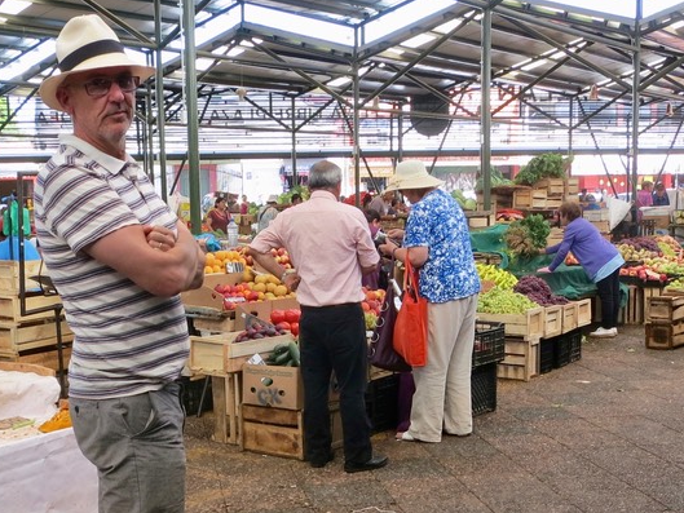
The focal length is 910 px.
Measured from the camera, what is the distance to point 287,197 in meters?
18.1

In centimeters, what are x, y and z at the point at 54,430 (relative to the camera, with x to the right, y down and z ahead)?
(-141, 86, 435)

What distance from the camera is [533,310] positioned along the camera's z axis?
8.47 m

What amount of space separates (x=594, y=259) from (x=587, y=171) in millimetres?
33683

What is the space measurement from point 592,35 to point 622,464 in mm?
15178

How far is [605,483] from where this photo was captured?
5269mm

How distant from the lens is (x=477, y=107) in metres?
33.1

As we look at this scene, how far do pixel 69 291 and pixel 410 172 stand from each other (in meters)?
4.16

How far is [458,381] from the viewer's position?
20.9 feet

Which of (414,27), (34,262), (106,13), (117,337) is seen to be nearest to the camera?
(117,337)

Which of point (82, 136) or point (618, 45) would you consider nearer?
point (82, 136)

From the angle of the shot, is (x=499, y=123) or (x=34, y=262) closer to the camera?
(x=34, y=262)

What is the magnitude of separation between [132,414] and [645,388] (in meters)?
6.55

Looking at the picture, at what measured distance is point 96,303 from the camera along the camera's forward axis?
229 centimetres

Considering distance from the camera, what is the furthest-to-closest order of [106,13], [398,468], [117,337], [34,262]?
1. [106,13]
2. [34,262]
3. [398,468]
4. [117,337]

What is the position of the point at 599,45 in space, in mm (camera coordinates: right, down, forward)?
(6313, -5170, 23664)

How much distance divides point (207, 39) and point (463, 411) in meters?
13.8

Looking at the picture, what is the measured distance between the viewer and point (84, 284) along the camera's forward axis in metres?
2.30

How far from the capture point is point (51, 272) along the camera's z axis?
2.35 m

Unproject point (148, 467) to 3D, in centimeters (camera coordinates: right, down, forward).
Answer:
(-49, 54, 226)

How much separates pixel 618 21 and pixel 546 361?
40.4 feet

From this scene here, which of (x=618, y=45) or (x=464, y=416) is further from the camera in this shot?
(x=618, y=45)

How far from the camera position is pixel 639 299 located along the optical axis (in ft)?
37.8
